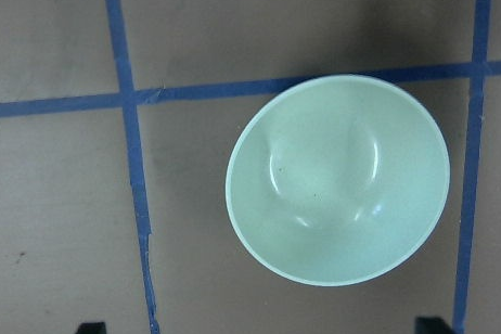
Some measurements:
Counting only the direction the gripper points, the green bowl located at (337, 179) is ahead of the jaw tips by 20.1 cm.
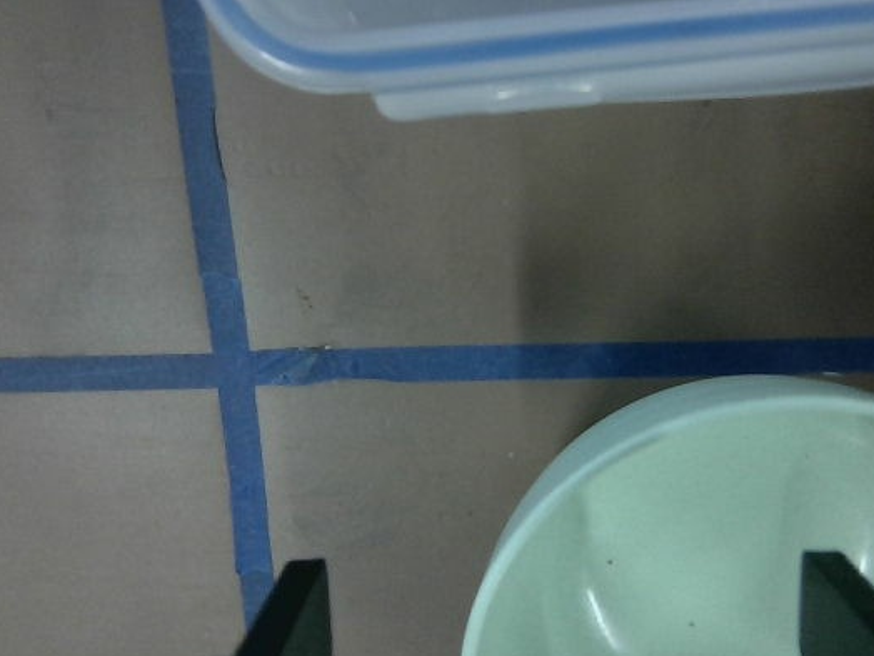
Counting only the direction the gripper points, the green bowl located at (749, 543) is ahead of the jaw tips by 5.5 cm.
